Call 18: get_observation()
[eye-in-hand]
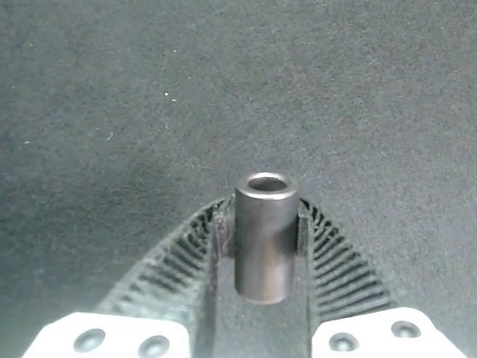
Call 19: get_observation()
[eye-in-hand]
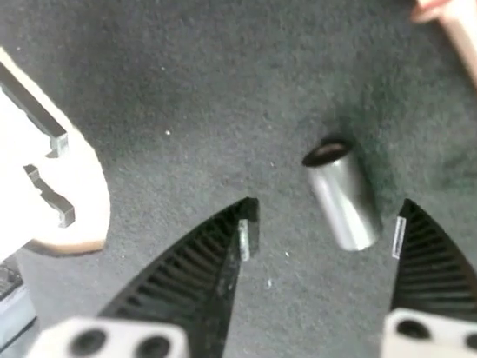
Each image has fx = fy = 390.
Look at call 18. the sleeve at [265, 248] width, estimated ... 0.019 m
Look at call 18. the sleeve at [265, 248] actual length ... 0.040 m
